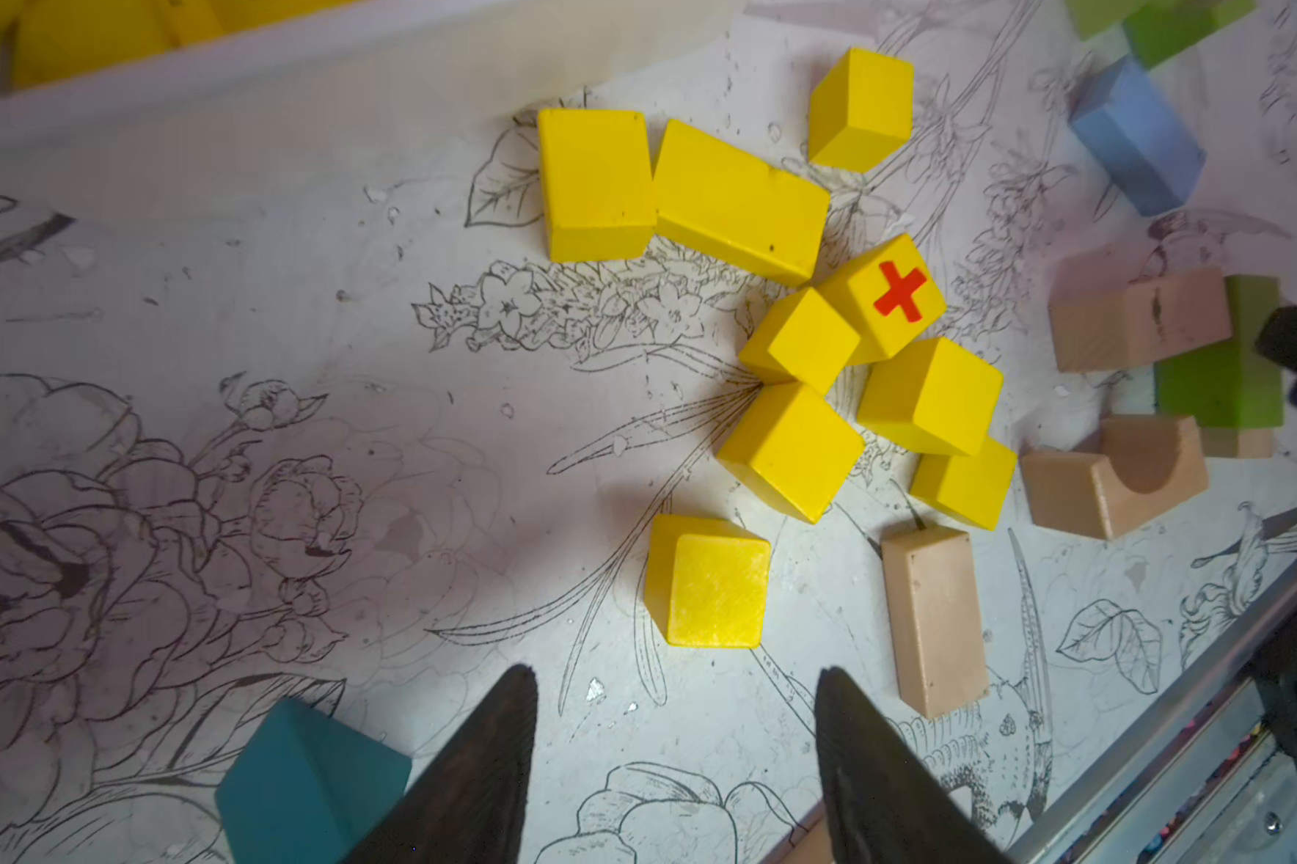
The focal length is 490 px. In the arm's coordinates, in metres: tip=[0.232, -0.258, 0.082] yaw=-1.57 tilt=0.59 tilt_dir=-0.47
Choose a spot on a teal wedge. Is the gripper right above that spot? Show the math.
Teal wedge: at (304, 785)
Going straight down, the gripper lands at: (618, 590)
Gap right in the image ≈ -0.081 m
Gap up in the image ≈ -0.034 m
Image right, in the arm's axes = (cos(yaw), sin(yaw)) = (cos(-1.57), sin(-1.57)) = (0.001, -1.000)
Image up, in the arm's axes = (-sin(yaw), cos(yaw)) = (1.000, 0.001)
Move = gap right × image right + gap up × image up = -0.081 × (0.001, -1.000) + (-0.034) × (1.000, 0.001) = (-0.034, 0.081) m
New position = tip + move = (0.232, -0.258) + (-0.034, 0.081) = (0.198, -0.177) m
Distance to move = √((-0.034)² + 0.081²) = 0.088 m
Lined up (within 0.02 m)? 0.088 ≥ 0.02, so no
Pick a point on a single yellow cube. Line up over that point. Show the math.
Single yellow cube: at (711, 586)
Going straight down, the gripper lands at: (618, 590)
Gap right in the image ≈ 0.022 m
Gap up in the image ≈ 0.008 m
Image right, in the arm's axes = (cos(yaw), sin(yaw)) = (cos(-1.57), sin(-1.57)) = (0.001, -1.000)
Image up, in the arm's axes = (-sin(yaw), cos(yaw)) = (1.000, 0.001)
Move = gap right × image right + gap up × image up = 0.022 × (0.001, -1.000) + 0.008 × (1.000, 0.001) = (0.008, -0.022) m
New position = tip + move = (0.232, -0.258) + (0.008, -0.022) = (0.240, -0.280) m
Distance to move = √(0.008² + (-0.022)²) = 0.023 m
Lined up before moving (within 0.02 m)? 0.023 ≥ 0.02, so no
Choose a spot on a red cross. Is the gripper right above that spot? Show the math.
Red cross: at (899, 292)
Going straight down, the gripper lands at: (618, 590)
Gap right in the image ≈ 0.087 m
Gap up in the image ≈ 0.092 m
Image right, in the arm's axes = (cos(yaw), sin(yaw)) = (cos(-1.57), sin(-1.57)) = (0.001, -1.000)
Image up, in the arm's axes = (-sin(yaw), cos(yaw)) = (1.000, 0.001)
Move = gap right × image right + gap up × image up = 0.087 × (0.001, -1.000) + 0.092 × (1.000, 0.001) = (0.092, -0.087) m
New position = tip + move = (0.232, -0.258) + (0.092, -0.087) = (0.324, -0.345) m
Distance to move = √(0.092² + (-0.087)²) = 0.127 m
Lined up (within 0.02 m)? 0.127 ≥ 0.02, so no
